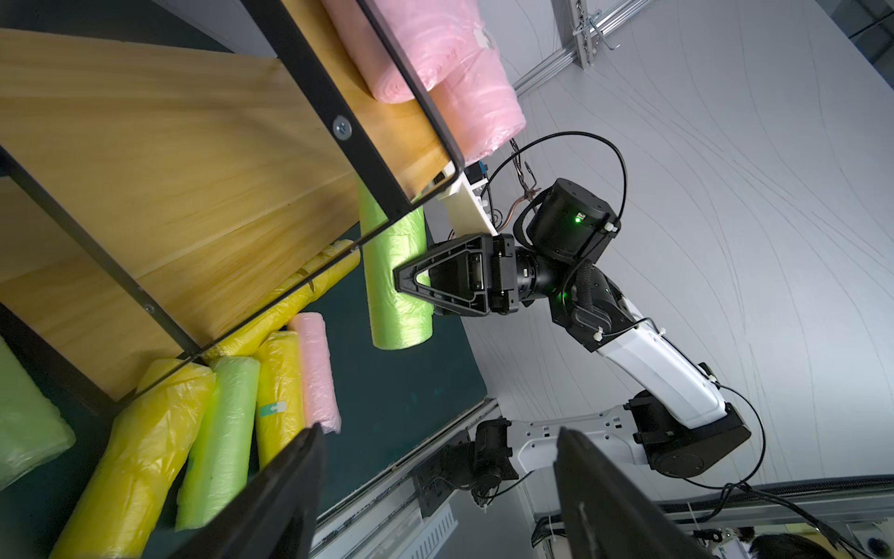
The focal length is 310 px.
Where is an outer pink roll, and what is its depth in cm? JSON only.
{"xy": [321, 408], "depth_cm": 38.0}
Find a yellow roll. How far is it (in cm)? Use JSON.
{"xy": [116, 513], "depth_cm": 22.3}
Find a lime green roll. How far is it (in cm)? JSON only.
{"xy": [402, 313], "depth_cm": 21.9}
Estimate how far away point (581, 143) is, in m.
0.81
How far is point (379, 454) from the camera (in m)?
0.48
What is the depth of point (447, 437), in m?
0.62
